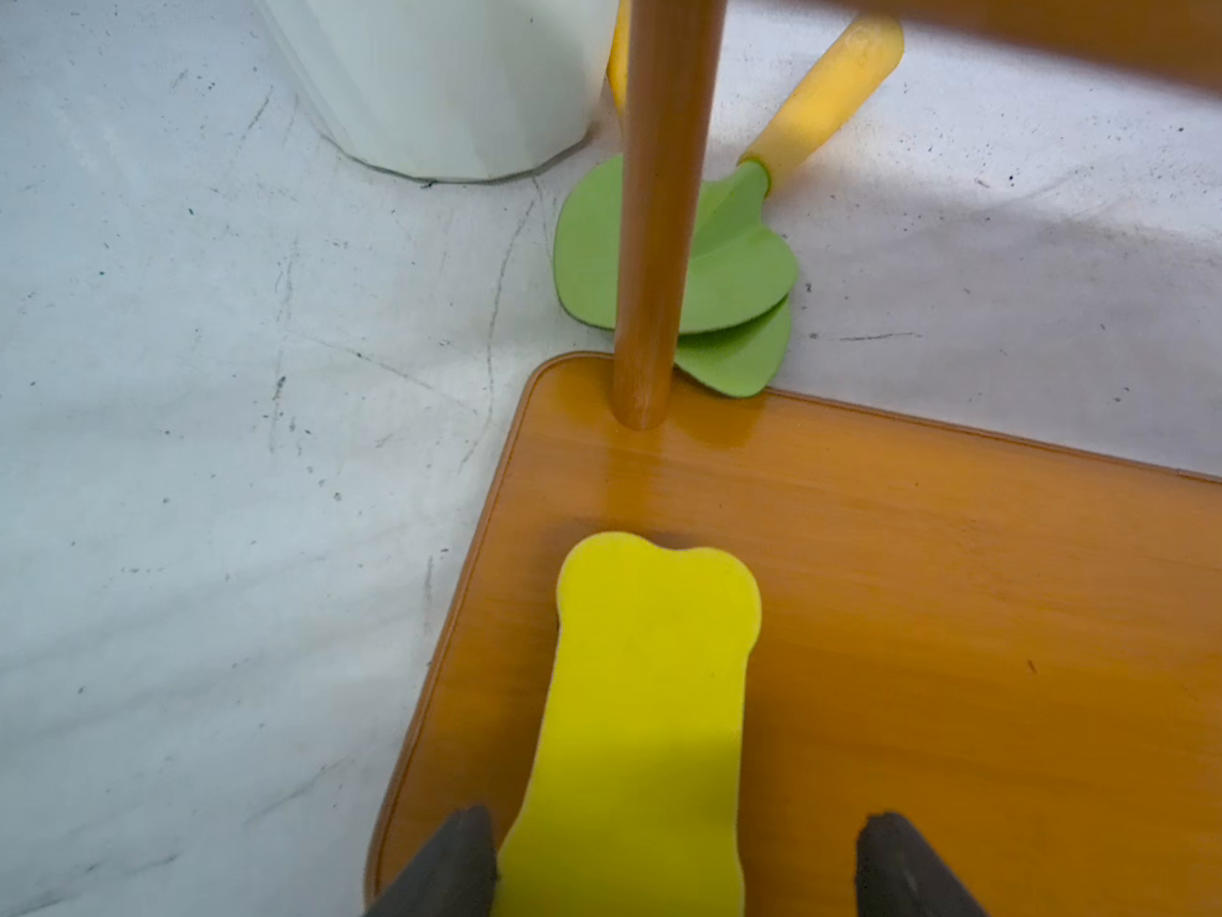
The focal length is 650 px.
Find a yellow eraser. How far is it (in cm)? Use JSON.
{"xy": [619, 892], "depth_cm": 10.0}
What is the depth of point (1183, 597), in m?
0.166
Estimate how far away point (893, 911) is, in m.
0.084
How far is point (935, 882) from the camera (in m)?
0.078
